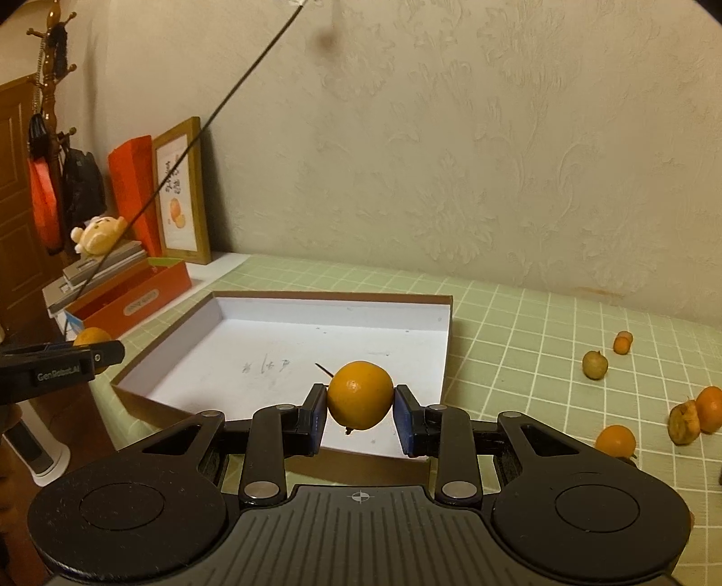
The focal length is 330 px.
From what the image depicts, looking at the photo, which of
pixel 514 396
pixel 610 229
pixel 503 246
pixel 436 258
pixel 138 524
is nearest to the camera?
pixel 138 524

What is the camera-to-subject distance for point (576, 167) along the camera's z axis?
336 mm

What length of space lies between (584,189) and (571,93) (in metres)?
0.13

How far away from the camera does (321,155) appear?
1.736 ft

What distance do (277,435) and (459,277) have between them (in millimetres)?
468

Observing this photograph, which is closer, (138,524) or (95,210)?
(138,524)

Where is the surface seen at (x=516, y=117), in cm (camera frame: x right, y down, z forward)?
(20.0, -24.8, 34.8)

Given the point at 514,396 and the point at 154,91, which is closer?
the point at 514,396

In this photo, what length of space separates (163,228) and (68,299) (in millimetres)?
340

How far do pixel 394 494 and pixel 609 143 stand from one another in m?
0.46

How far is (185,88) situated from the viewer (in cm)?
60.3

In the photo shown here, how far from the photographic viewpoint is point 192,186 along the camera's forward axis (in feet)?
2.13

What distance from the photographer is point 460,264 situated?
19.52 inches

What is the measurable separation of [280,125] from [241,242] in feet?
0.99

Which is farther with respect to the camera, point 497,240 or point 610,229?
point 497,240

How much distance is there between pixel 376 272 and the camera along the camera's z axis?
20.29 inches

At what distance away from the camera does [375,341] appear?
374 millimetres

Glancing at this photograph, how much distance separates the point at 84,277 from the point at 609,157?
44.53 inches

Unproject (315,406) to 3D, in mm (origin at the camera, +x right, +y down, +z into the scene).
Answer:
(-15, 33, 112)

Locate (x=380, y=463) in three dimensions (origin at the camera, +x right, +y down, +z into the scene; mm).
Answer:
(12, 94, 194)

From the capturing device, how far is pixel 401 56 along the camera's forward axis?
0.38m

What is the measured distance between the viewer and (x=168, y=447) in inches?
2.84

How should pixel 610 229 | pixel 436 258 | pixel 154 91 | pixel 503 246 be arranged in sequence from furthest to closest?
1. pixel 154 91
2. pixel 436 258
3. pixel 503 246
4. pixel 610 229
